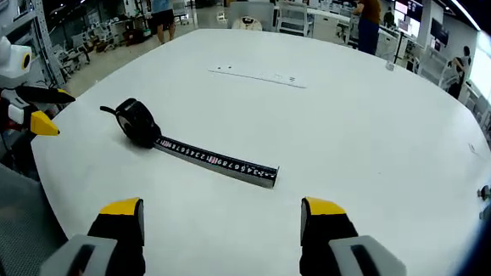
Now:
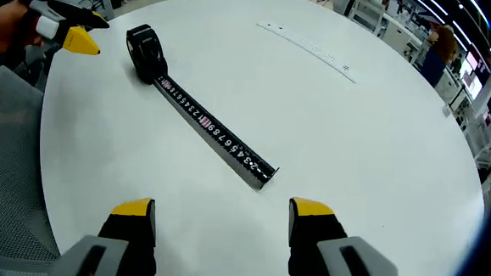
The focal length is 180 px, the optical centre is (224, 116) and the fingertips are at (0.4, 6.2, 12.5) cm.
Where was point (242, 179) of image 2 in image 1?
[257, 185]
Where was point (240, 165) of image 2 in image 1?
[253, 177]
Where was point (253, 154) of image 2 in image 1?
[258, 166]
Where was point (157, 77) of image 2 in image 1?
[155, 140]
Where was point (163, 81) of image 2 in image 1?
[162, 142]
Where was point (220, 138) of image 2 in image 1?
[229, 166]
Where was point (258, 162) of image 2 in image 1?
[263, 170]
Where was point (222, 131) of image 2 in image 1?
[228, 161]
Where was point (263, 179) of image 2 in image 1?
[272, 178]
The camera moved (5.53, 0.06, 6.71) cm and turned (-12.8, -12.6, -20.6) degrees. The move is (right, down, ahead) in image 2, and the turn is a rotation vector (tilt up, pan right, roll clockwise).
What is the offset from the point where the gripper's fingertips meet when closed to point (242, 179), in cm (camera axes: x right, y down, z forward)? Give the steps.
Match in image 1: (257, 185)
Lens distortion: small
With the camera's turn undone = (257, 185) rotated by (12.8, 12.6, 20.6) degrees = (276, 159)
Parallax in x = 276 − 242 = 34 px
Pixels from centre = 276 − 224 = 52 px
Depth = (focal length × move right − pixels from centre × move ahead) / parallax = (180 × 5.53 − 52 × 6.71) / 34 = (995.4 − 348.92) / 34 = 646.48 / 34 = 19.0 cm
Right of the camera ≈ 2.0 cm
Down from the camera ≈ 7.0 cm
From the fingertips = (right, down, depth) − fingertips = (2.0, 7.0, 19.0) − (0.4, 6.2, 12.5) = (1.6, 0.8, 6.5) cm
Between the fingers? no
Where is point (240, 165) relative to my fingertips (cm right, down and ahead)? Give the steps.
Match in image 1: (253, 177)
Lens distortion: small
With the camera's turn undone = (253, 177) rotated by (12.8, 12.6, 20.6) degrees = (276, 150)
Parallax in x = 276 − 240 = 36 px
Pixels from centre = 276 − 224 = 52 px
Depth = (focal length × move right − pixels from centre × move ahead) / parallax = (180 × 5.53 − 52 × 6.71) / 36 = (995.4 − 348.92) / 36 = 646.48 / 36 = 18.0 cm
Right of the camera = (x − centre x) × depth / focal length = (240 − 224) × 18.0 / 180 = 1.6 cm
Down from the camera = (y − centre y) × depth / focal length = (165 − 116) × 18.0 / 180 = 4.9 cm
From the fingertips = (right, down, depth) − fingertips = (1.6, 4.9, 18.0) − (0.4, 6.2, 12.5) = (1.2, -1.3, 5.5) cm
Between the fingers? no
